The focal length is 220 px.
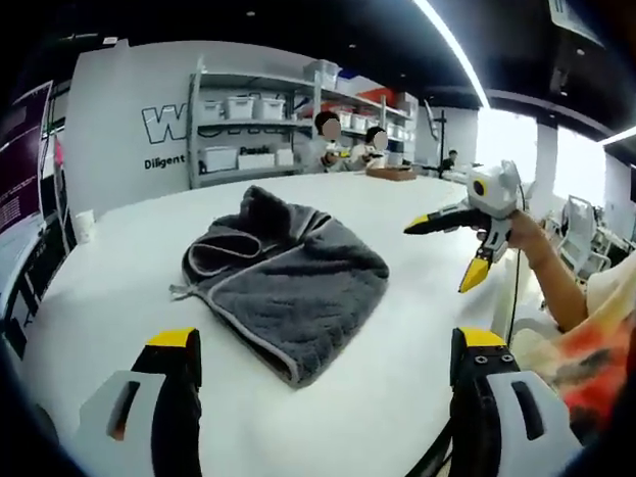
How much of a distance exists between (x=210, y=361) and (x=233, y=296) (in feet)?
0.255

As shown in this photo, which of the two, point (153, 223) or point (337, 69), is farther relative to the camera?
point (337, 69)

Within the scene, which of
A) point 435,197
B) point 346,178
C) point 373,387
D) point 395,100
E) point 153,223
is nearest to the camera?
point 373,387

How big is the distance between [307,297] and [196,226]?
40.0 centimetres

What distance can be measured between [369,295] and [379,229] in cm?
26.8

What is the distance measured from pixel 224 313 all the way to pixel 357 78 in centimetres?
448.6

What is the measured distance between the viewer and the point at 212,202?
2.292 feet

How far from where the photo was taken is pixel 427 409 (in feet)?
0.382

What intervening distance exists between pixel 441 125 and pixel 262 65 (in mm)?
2427

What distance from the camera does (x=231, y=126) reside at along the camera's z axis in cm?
233.8

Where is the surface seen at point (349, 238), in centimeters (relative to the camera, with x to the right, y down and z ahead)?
(5.3, 0.0, 36.3)

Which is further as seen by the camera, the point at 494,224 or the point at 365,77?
the point at 365,77

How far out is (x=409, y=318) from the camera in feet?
0.730

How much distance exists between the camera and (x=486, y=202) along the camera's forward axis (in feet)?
0.755

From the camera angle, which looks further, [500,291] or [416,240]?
[416,240]

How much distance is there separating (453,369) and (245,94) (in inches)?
120.24

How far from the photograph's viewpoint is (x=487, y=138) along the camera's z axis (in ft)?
12.167

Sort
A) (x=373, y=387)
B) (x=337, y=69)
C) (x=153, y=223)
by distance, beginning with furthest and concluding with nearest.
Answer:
1. (x=337, y=69)
2. (x=153, y=223)
3. (x=373, y=387)

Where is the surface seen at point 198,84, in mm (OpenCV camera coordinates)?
(-1143, -1443, 1423)

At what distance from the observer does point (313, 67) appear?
2.309 metres

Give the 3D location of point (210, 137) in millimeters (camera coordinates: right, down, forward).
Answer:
(-1331, -1237, 2230)

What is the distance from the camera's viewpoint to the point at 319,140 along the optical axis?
1791 millimetres

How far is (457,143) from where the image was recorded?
14.158 ft
